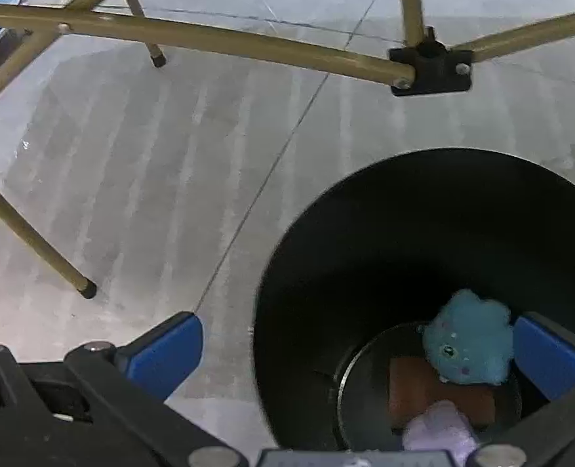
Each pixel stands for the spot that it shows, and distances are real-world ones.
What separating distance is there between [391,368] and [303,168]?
29.3 centimetres

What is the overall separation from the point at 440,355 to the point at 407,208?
17.4 cm

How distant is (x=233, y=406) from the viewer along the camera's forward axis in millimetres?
508

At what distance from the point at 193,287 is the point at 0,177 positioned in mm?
467

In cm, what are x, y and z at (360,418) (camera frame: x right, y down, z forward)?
(6.9, 18.8, 46.8)

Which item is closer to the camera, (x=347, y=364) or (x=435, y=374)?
(x=435, y=374)

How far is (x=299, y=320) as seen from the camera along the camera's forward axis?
32.3 centimetres

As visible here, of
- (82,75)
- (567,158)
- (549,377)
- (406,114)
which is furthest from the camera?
(82,75)

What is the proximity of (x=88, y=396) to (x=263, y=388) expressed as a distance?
0.165 m

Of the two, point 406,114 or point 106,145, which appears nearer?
point 406,114

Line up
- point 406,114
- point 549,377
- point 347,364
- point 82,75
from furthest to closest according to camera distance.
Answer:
1. point 82,75
2. point 406,114
3. point 347,364
4. point 549,377

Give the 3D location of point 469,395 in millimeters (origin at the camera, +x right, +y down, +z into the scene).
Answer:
(169, 158, 429)

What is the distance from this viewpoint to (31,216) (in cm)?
70.4

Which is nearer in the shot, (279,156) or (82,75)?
(279,156)

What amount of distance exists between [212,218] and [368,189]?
366mm

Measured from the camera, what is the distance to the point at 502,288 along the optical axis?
0.386 meters

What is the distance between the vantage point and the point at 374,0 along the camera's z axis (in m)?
0.797

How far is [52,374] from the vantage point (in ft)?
0.299

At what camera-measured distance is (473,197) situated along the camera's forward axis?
305 millimetres

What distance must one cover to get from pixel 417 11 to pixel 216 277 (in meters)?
0.402

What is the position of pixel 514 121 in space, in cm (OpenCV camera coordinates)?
(31.0, -15.3, 61.3)

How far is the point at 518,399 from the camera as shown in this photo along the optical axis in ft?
1.418

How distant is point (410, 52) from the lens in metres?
0.261
